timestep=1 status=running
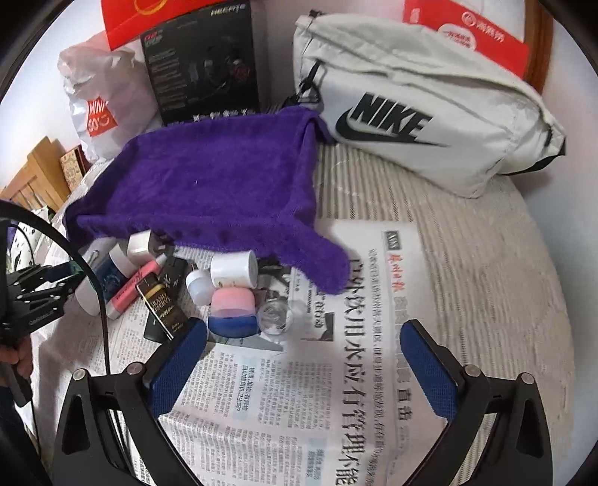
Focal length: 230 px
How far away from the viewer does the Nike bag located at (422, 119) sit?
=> About 19.4 centimetres from the camera.
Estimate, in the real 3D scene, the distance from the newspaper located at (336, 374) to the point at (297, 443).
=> That's roughly 5.7 centimetres.
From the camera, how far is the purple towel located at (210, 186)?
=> The camera is 24.7 centimetres from the purple towel located at (210, 186).
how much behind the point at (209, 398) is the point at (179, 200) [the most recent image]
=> Around 10.6 centimetres, I think.
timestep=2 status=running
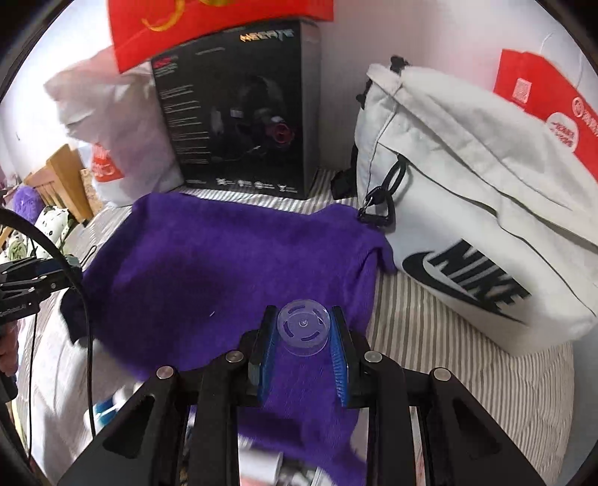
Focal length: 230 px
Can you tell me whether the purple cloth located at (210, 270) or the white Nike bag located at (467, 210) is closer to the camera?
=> The white Nike bag.
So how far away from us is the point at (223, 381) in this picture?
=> Around 6.3 centimetres.
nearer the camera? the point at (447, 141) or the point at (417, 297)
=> The point at (447, 141) is the nearer one.
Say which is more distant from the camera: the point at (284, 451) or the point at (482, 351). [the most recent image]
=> That would be the point at (482, 351).
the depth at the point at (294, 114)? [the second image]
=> Around 21.7 centimetres.
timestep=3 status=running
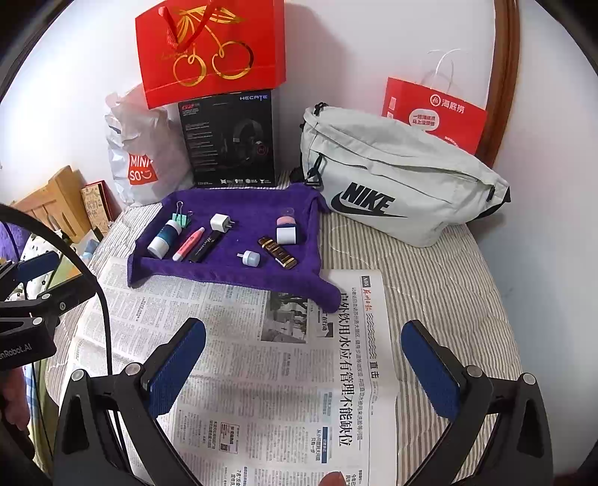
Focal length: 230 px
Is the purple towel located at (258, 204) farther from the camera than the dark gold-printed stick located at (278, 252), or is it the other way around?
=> Probably the purple towel.
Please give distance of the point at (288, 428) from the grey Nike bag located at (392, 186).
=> They're about 38.3 centimetres apart.
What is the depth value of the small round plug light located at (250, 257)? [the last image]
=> Approximately 35.2 centimetres.
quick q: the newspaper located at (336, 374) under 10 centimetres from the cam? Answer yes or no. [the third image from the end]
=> No
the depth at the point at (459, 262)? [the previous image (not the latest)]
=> Roughly 15.7 centimetres from the viewpoint.
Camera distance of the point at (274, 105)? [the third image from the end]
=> Roughly 39.4 centimetres.
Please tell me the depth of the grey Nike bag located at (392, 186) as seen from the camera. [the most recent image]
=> 35.3 centimetres.
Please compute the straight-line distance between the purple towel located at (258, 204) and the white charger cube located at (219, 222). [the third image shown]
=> Roughly 9.7 centimetres in a straight line.
